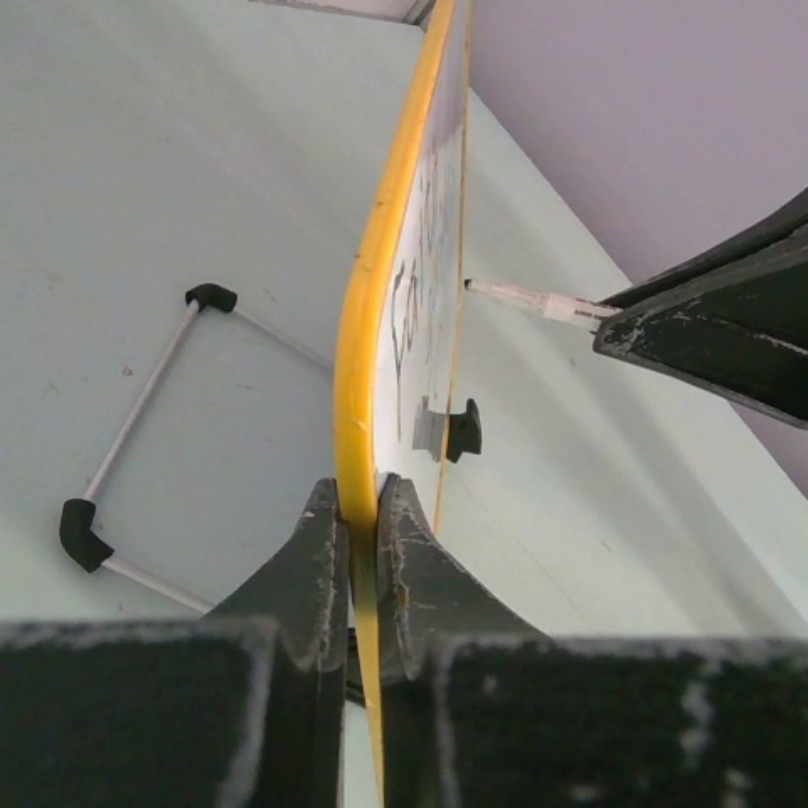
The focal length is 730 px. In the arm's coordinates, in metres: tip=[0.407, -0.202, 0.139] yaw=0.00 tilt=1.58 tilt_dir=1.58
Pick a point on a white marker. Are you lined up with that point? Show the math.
White marker: pixel (558, 307)
Spot straight below the gripper: (124, 694)
Gap right in the image ≈ 0.088 m
Gap up in the image ≈ 0.121 m
Image right, in the arm's axes = (cos(yaw), sin(yaw)) = (cos(0.00), sin(0.00)) = (1.000, 0.000)
Image up, in the arm's axes = (-sin(yaw), cos(yaw)) = (0.000, 1.000)
Move = gap right × image right + gap up × image up = 0.088 × (1.000, 0.000) + 0.121 × (0.000, 1.000) = (0.088, 0.121) m
New position = tip + move = (0.407, -0.202) + (0.088, 0.121) = (0.495, -0.081) m
Length of the move = √(0.088² + 0.121²) = 0.150 m
Lined up (within 0.02 m)? 0.150 ≥ 0.02, so no
